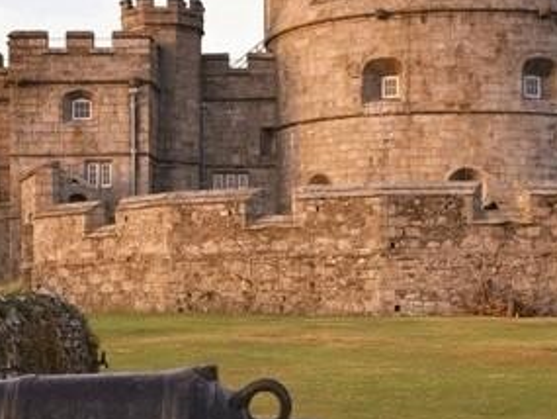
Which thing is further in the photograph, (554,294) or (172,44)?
(172,44)

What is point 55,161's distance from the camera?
103ft

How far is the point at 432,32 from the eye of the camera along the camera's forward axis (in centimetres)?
2991

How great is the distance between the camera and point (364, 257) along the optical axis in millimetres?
21971

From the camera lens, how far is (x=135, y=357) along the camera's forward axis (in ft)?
41.4

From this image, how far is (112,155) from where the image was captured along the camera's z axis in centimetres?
3249

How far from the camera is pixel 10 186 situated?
3364cm

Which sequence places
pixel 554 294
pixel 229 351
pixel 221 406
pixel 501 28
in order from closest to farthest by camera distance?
pixel 221 406 → pixel 229 351 → pixel 554 294 → pixel 501 28

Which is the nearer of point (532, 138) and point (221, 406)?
point (221, 406)

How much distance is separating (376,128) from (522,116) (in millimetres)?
3926

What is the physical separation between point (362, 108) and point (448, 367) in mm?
19089

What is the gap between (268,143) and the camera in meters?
34.3

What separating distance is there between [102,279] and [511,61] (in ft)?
40.5

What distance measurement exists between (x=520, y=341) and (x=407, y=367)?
10.7ft

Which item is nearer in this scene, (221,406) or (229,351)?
(221,406)

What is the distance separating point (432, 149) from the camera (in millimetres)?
30109

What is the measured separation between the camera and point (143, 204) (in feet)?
81.2

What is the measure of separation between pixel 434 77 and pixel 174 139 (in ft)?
27.8

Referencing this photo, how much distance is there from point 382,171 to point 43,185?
8997 millimetres

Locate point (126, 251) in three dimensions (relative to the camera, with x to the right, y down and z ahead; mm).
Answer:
(-3414, 940, 25119)

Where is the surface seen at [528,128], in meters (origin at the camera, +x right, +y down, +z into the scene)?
(6.70, -2.17, 30.19)

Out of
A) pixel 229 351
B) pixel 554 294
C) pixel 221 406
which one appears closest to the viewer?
pixel 221 406

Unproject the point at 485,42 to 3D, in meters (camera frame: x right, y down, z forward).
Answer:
(5.48, -4.42, 29.84)
